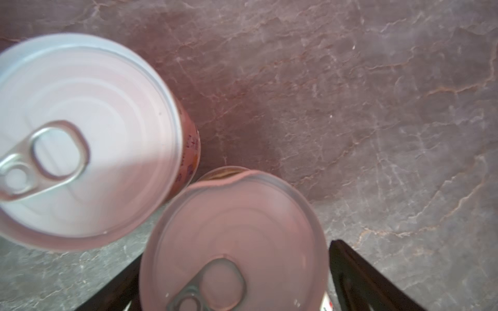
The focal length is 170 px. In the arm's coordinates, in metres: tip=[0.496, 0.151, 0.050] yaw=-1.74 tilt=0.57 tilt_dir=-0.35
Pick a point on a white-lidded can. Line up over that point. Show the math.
White-lidded can: pixel (89, 105)
Where the gripper would land: (247, 252)
Gap right in the picture ≈ -0.065 m
Gap up in the picture ≈ 0.063 m
Picture right, in the arm's axes = (cos(yaw), sin(yaw)) = (cos(-1.74), sin(-1.74)) = (-0.168, -0.986)
Picture up, in the arm's axes = (-sin(yaw), cos(yaw)) = (0.986, -0.168)
Move = gap right × picture right + gap up × picture up = -0.065 × (-0.168, -0.986) + 0.063 × (0.986, -0.168) = (0.073, 0.054) m
Target = tip + move = (0.496, 0.151) + (0.073, 0.054) = (0.569, 0.205) m
Length of the move = √(0.073² + 0.054²) = 0.091 m
Lined up before moving (within 0.02 m)? 0.091 ≥ 0.02, so no
